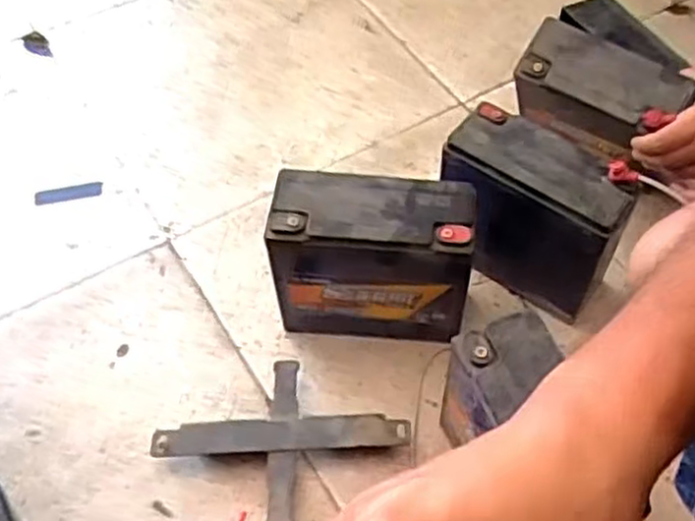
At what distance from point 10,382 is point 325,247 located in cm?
34.8

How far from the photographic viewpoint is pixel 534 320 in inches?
23.52

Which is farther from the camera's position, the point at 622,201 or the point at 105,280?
the point at 105,280

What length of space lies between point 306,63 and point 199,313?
394 mm

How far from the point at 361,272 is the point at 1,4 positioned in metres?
0.716

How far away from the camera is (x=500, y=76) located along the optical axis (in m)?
1.004

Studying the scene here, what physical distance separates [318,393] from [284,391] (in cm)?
3.9

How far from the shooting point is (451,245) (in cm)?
64.7

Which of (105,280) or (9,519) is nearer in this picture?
(9,519)

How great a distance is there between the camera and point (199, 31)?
107.6 centimetres

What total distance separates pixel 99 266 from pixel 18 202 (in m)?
0.135

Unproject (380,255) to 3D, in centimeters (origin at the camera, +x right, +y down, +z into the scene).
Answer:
(3.0, -0.5, 66.2)

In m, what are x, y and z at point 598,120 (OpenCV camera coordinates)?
(0.265, -0.149, 0.779)

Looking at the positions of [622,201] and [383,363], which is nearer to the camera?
[622,201]

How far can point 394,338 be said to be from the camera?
790 mm

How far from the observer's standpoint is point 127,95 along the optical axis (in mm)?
992

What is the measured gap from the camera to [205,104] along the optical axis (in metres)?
0.992

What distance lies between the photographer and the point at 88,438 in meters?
0.741

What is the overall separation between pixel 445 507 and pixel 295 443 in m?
0.496

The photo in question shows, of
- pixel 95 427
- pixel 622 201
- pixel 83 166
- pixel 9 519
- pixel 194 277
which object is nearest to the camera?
pixel 9 519

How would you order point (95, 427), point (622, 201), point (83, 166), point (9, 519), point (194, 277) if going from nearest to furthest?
point (9, 519), point (622, 201), point (95, 427), point (194, 277), point (83, 166)

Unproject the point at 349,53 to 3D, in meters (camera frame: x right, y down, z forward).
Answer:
(0.004, -0.281, 1.040)

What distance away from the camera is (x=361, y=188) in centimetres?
67.9
